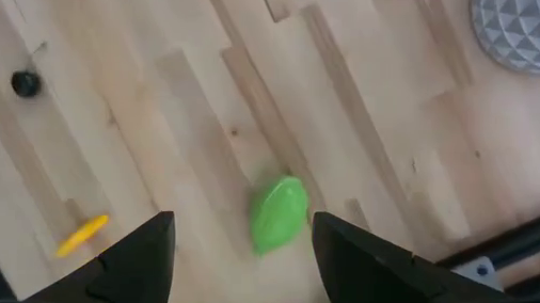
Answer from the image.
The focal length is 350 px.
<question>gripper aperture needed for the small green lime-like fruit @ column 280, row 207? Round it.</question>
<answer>Approximately 3 inches.</answer>
